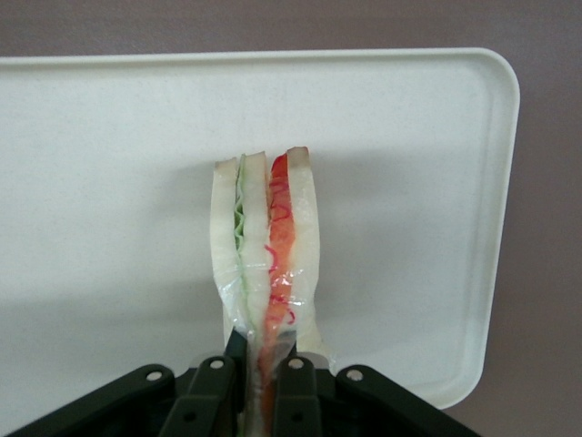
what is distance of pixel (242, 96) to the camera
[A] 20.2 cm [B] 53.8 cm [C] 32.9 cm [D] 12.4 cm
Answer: A
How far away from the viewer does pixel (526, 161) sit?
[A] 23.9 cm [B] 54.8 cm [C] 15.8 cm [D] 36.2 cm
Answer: A
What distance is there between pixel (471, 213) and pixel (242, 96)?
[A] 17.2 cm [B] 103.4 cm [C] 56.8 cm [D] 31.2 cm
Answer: A
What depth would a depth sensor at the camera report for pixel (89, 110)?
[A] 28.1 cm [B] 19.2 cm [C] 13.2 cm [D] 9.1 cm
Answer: B
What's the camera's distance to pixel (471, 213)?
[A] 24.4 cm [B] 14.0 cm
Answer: A
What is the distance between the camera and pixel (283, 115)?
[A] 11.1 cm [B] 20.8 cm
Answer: B
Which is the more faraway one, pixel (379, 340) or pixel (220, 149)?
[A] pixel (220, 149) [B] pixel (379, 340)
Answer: B
